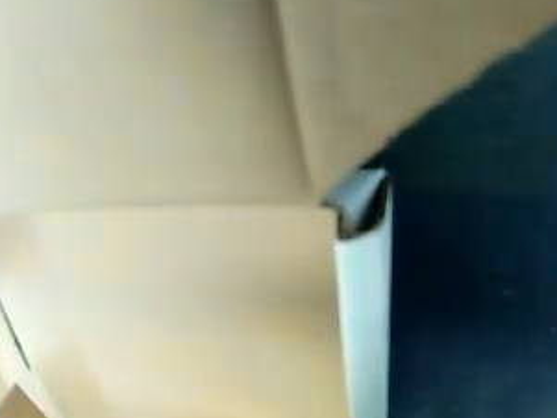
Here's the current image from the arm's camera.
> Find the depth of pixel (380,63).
78 millimetres.
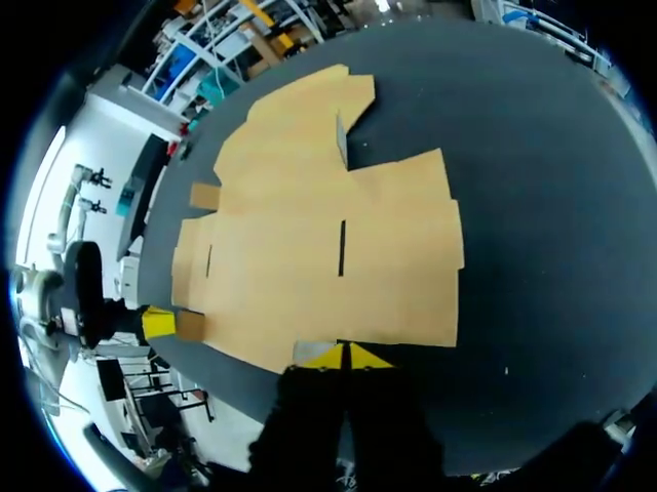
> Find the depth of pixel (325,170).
184 millimetres.
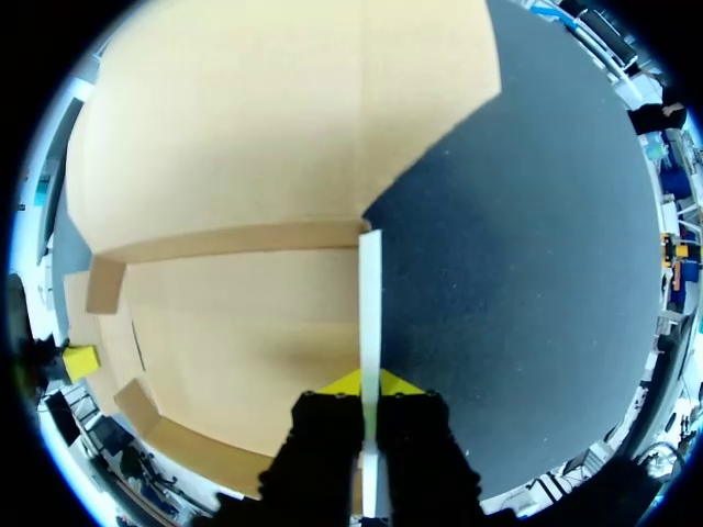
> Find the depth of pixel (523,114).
99 millimetres.
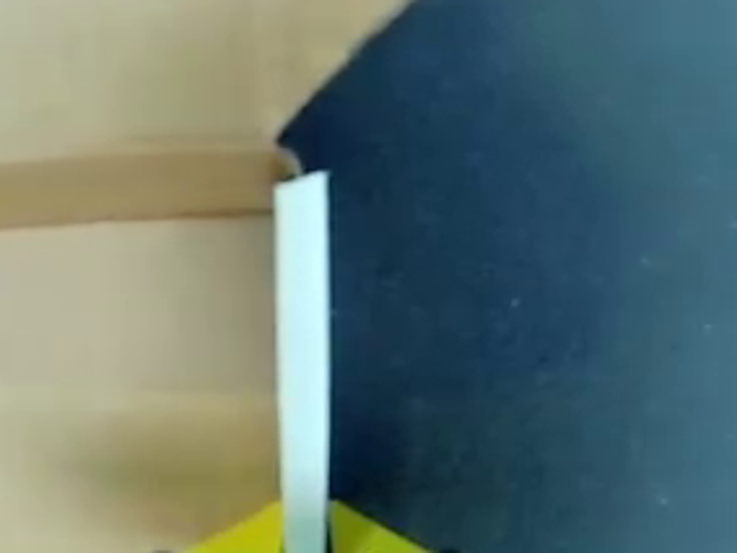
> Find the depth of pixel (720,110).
117 millimetres.
